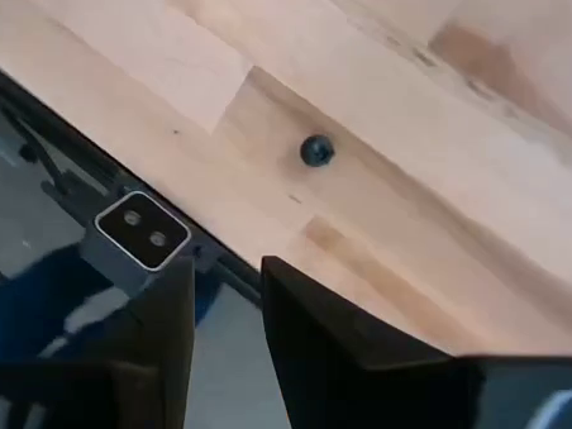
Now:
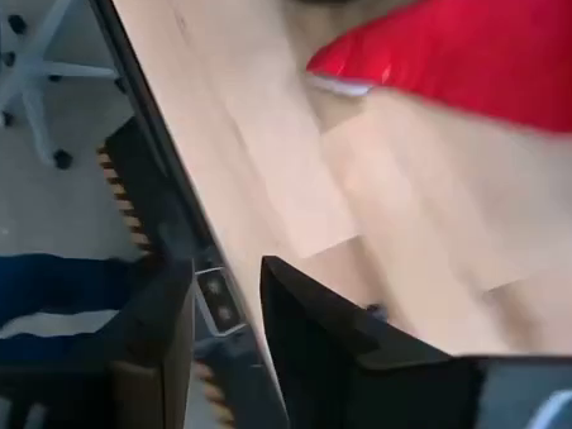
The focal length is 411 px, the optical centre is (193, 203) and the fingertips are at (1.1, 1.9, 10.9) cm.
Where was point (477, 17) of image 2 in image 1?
out of view
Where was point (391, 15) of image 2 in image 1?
out of view
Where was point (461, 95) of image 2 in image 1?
out of view
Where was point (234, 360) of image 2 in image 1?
[207, 275]
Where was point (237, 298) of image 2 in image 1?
[172, 212]
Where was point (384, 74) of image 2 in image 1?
out of view
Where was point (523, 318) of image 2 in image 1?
[489, 45]
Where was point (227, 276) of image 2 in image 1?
[152, 197]
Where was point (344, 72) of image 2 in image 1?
out of view
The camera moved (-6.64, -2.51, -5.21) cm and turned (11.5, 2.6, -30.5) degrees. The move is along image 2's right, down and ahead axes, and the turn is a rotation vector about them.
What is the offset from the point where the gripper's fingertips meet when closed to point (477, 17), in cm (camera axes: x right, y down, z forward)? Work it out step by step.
Match in image 1: out of view, so can't triangulate
Estimated depth ≈ 22.2 cm
Right of the camera ≈ 15.6 cm
Down from the camera ≈ -10.2 cm
From the fingertips = (right, down, depth) − fingertips = (15.6, -10.2, 22.2) − (1.1, 1.9, 10.9) = (14.5, -12.1, 11.3) cm
Would closing now pinch that exact spot? no
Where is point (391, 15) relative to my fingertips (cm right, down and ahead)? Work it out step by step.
Match in image 1: out of view, so can't triangulate
Estimated depth ≈ 24.0 cm
Right of the camera ≈ 11.7 cm
Down from the camera ≈ -11.1 cm
From the fingertips = (right, down, depth) − fingertips = (11.7, -11.1, 24.0) − (1.1, 1.9, 10.9) = (10.6, -13.0, 13.1) cm
Would closing now pinch that exact spot? no
